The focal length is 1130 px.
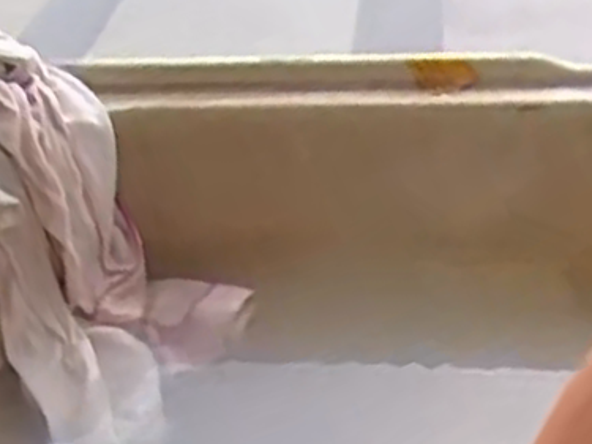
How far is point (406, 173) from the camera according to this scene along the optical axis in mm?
802

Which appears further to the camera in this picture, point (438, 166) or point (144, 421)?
point (438, 166)

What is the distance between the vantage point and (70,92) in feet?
2.70

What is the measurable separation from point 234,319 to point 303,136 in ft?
0.46

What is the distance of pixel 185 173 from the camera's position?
819mm

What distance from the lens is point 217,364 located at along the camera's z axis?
74.8cm

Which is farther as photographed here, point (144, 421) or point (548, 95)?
point (548, 95)

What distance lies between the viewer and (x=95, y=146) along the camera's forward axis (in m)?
0.80

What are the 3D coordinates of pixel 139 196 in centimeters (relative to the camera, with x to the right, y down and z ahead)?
(-11.3, -1.8, 81.9)

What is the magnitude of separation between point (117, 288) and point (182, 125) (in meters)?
0.13

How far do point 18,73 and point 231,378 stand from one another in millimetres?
265

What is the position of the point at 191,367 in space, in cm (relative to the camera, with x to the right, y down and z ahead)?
(-6.9, 9.6, 74.5)

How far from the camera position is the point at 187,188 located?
32.23 inches

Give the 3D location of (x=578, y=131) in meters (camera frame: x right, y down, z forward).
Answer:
(0.194, -0.062, 0.777)

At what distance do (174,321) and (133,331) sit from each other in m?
0.03

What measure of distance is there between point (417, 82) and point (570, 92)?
106 millimetres

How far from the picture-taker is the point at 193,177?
0.82 metres

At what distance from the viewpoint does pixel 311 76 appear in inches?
32.21

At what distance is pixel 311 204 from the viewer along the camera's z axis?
2.661 feet

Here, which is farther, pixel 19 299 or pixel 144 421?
pixel 19 299

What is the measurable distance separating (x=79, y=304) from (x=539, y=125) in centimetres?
34.6
